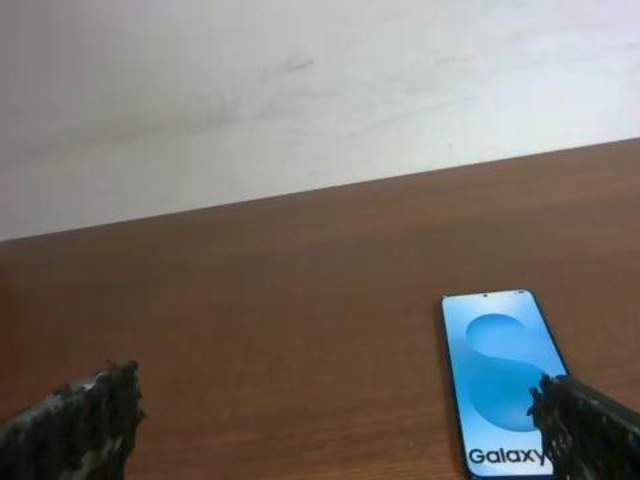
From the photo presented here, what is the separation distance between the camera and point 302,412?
0.994ft

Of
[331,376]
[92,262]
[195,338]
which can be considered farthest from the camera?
[92,262]

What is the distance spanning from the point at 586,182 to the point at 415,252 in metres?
0.24

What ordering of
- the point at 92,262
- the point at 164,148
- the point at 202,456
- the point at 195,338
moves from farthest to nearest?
the point at 164,148 > the point at 92,262 > the point at 195,338 > the point at 202,456

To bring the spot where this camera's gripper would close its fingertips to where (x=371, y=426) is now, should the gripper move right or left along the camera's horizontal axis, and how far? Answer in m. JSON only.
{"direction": "right", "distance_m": 0.029}

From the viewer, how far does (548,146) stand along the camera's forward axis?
0.59 m

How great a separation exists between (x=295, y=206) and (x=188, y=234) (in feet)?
0.48

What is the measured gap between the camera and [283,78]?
1.838 feet

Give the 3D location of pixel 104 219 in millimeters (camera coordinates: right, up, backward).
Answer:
(-328, 32, -681)

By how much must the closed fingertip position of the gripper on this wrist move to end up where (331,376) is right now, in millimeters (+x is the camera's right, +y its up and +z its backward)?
(4, -69, -231)

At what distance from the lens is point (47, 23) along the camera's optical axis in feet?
1.78

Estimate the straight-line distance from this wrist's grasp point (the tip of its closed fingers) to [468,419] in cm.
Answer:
20.7

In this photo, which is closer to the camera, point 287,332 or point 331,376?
point 331,376

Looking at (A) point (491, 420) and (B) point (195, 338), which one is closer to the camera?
(A) point (491, 420)

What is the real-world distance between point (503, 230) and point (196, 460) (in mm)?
353

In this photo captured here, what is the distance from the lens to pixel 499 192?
51.9 centimetres

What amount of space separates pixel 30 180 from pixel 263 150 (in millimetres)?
348

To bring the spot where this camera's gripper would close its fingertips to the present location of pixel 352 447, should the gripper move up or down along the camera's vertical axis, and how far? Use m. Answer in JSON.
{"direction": "down", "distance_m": 0.097}

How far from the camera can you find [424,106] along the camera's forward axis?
1.864 ft

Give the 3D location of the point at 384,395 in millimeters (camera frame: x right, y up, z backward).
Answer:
(46, -109, -300)

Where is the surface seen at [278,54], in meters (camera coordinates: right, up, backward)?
(-0.052, 0.233, -0.545)

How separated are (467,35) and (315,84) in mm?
199

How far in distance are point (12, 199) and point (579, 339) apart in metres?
0.76

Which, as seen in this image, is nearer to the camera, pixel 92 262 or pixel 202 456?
pixel 202 456

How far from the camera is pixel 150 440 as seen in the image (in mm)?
311

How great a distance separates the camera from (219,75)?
0.56m

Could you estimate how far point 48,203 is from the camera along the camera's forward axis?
67.0 centimetres
